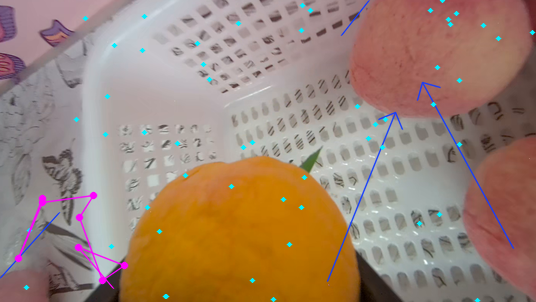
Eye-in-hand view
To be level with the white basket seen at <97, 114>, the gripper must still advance 7.2cm.
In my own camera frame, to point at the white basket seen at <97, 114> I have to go up.
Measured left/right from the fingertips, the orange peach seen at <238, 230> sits 0.1cm left.
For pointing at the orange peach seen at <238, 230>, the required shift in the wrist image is up.
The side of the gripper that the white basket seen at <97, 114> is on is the left.
